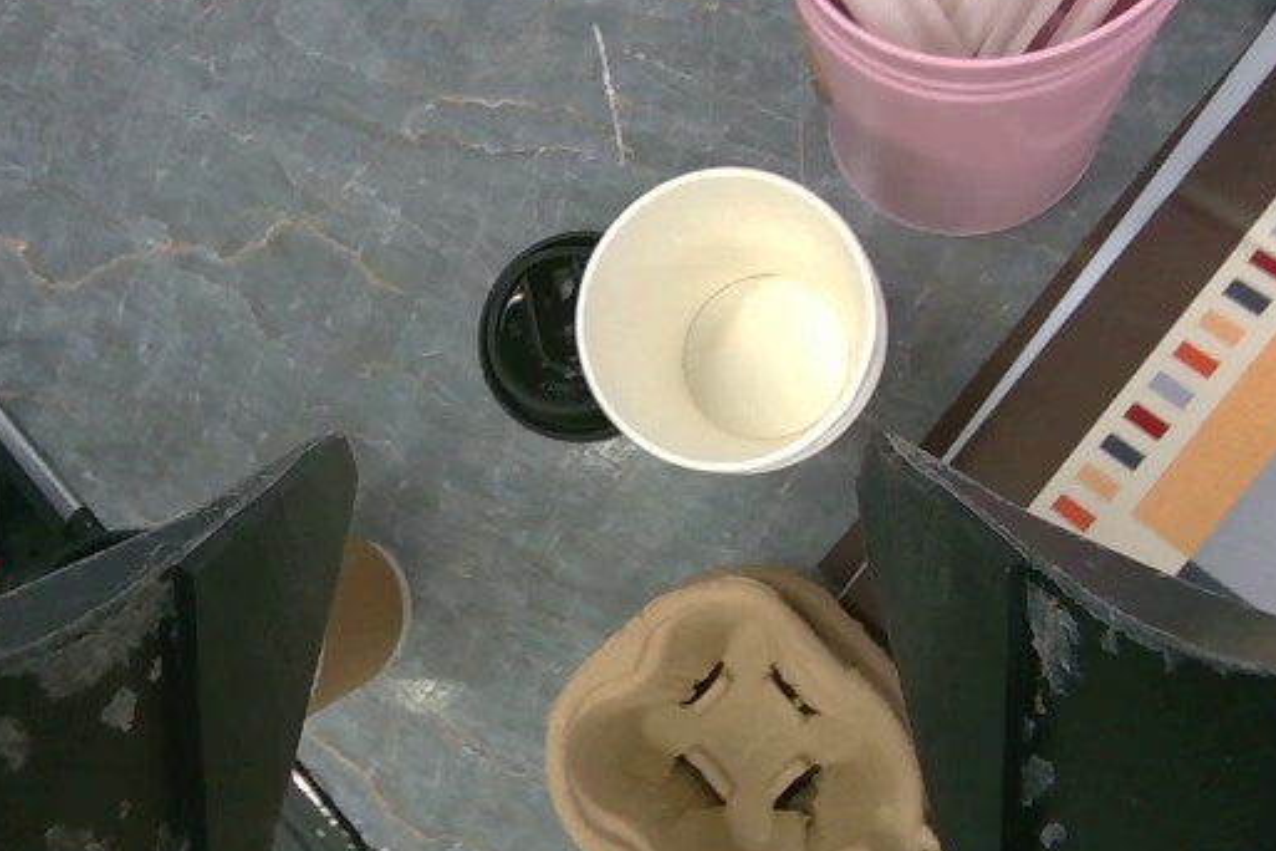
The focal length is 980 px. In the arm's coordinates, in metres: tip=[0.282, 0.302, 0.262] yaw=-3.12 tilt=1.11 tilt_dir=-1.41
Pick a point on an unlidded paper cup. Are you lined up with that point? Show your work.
Unlidded paper cup: pixel (730, 297)
Spot straight below the gripper: (790, 510)
Offset right in the picture ~ -0.014 m
Offset up in the picture ~ 0.078 m
Picture right, in the arm's axes = (cos(yaw), sin(yaw)) = (cos(-3.12), sin(-3.12)) = (-1.000, -0.022)
Picture up, in the arm's axes = (-sin(yaw), cos(yaw)) = (0.022, -1.000)
Move = offset right * picture right + offset up * picture up = -0.014 * (-1.000, -0.022) + 0.078 * (0.022, -1.000) = (0.016, -0.078) m
Target = tip + move = (0.282, 0.302) + (0.016, -0.078) = (0.298, 0.224) m
Length of the move = sqrt(0.016**2 + (-0.078)**2) = 0.080 m
Lined up (within 0.02 m)? 0.080 >= 0.02, so no
